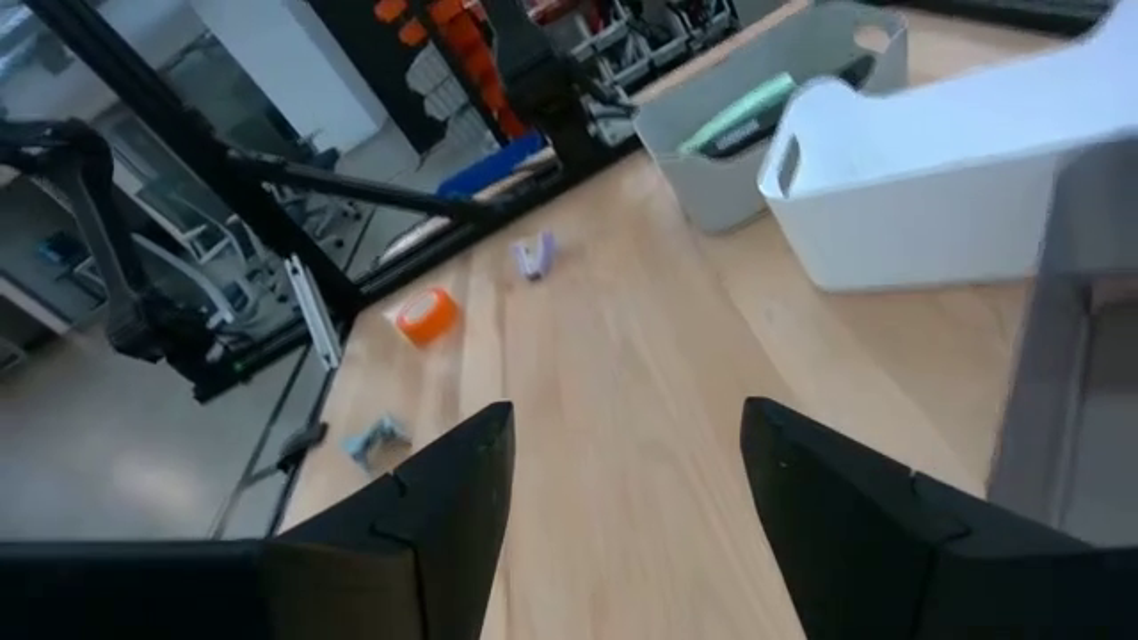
The answer for where the orange tape roll at 429,313 is vertically in the image relative to the grey bin at 808,47 is down.
Which way the grey bin at 808,47 moves to reach the orange tape roll at 429,313, left or right in the image: left.
